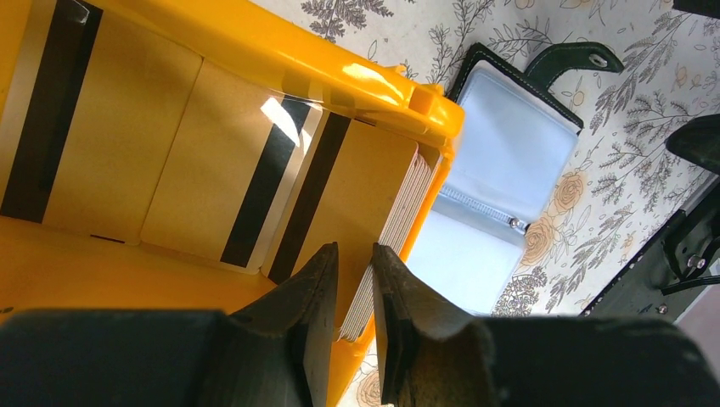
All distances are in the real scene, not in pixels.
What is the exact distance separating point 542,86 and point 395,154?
0.131 meters

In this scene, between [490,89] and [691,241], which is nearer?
[490,89]

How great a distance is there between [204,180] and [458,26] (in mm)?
147

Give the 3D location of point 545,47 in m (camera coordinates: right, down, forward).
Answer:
(0.107, -0.093, 0.212)

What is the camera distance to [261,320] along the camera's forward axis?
0.072m

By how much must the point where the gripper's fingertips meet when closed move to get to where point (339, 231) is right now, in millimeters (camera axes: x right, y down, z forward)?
(-8, -8, 12)

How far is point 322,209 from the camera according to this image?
16.6 centimetres

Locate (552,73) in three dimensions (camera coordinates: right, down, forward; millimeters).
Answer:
(112, -79, 214)

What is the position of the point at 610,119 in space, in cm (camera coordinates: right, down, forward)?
(17.2, -6.1, 25.0)

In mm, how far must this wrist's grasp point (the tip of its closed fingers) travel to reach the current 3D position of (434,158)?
49

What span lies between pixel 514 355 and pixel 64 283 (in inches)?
6.32

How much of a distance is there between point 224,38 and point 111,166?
0.294ft

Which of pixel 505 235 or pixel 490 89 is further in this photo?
pixel 505 235

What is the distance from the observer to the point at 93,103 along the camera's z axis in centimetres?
13.7

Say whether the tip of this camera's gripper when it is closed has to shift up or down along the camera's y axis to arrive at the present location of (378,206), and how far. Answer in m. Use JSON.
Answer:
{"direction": "up", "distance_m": 0.019}

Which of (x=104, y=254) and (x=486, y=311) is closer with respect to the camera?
(x=104, y=254)

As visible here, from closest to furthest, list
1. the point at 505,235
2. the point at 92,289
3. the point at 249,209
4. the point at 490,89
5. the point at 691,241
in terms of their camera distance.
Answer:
the point at 92,289, the point at 249,209, the point at 490,89, the point at 505,235, the point at 691,241

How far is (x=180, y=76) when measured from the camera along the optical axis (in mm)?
144

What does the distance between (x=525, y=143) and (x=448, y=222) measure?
67 mm

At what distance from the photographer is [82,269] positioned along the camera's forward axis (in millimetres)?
140

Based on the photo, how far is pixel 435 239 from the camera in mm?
210

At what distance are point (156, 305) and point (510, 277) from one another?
20.8cm

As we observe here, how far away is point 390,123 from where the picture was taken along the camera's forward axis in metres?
0.127

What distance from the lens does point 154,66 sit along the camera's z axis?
140 mm

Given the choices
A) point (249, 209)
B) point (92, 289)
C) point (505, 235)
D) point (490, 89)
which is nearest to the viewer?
point (92, 289)

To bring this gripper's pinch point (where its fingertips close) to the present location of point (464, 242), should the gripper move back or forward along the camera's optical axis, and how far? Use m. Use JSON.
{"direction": "forward", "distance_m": 0.070}

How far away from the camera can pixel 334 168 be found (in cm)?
16.2
